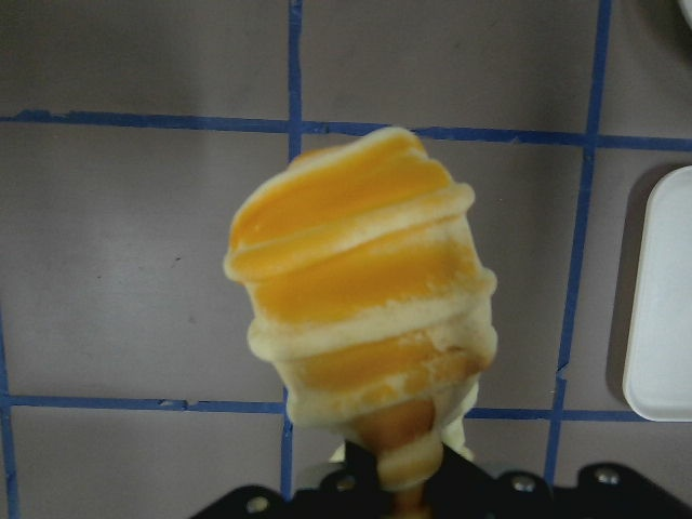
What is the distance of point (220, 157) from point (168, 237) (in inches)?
3.07

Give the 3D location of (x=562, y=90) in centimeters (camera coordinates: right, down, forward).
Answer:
(16.9, -13.3, 39.6)

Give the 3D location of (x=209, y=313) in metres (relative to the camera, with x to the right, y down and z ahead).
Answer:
(-0.116, 0.045, 0.422)

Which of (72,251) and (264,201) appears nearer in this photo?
(264,201)

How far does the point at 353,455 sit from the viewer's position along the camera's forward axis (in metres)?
0.127

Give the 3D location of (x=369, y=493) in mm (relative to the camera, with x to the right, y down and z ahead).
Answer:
(5, 51, 110)

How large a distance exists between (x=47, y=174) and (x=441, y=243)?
0.389 m

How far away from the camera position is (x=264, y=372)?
0.433 metres

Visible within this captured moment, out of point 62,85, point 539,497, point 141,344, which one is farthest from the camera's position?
point 141,344

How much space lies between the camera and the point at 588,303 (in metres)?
0.429

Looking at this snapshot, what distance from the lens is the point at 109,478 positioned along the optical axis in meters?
0.447

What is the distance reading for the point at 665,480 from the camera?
1.516ft

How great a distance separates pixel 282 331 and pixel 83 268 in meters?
0.359

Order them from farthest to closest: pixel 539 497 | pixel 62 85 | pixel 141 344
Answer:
1. pixel 141 344
2. pixel 62 85
3. pixel 539 497

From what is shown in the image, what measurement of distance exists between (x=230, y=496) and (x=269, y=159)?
321 mm

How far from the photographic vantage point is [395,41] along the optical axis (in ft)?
1.265

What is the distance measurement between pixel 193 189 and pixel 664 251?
1.287ft

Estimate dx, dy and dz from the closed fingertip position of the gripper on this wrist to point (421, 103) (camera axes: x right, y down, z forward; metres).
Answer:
(0.045, -0.180, 0.234)

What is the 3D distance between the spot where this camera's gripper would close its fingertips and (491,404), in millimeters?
314

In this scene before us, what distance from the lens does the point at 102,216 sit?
15.91 inches

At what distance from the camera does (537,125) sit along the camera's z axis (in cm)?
40.0

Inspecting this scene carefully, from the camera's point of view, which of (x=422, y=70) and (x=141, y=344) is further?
(x=141, y=344)

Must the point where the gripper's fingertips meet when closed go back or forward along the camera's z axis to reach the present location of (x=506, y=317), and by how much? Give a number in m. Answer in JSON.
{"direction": "forward", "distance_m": 0.269}

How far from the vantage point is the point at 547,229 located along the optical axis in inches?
16.38

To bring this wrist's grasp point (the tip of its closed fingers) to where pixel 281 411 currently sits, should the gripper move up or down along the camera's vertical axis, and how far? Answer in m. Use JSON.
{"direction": "down", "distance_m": 0.075}

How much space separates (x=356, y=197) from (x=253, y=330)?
0.133 ft

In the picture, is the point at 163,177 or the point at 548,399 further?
the point at 548,399
